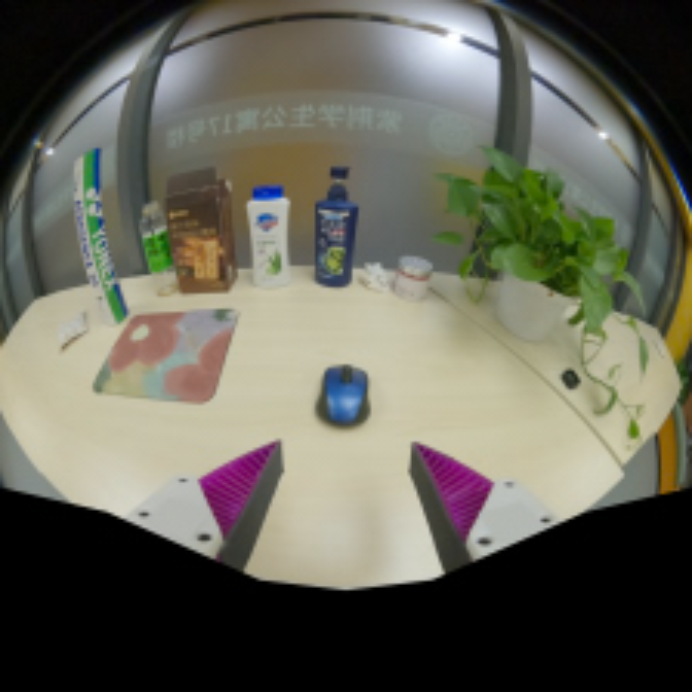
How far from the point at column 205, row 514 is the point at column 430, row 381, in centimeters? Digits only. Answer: 34.3
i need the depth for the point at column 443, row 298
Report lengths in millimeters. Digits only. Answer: 550
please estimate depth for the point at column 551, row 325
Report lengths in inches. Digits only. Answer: 16.7
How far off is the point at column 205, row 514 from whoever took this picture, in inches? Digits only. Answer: 2.9
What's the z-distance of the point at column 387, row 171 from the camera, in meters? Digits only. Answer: 0.541
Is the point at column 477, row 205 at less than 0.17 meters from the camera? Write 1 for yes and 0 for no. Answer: 0
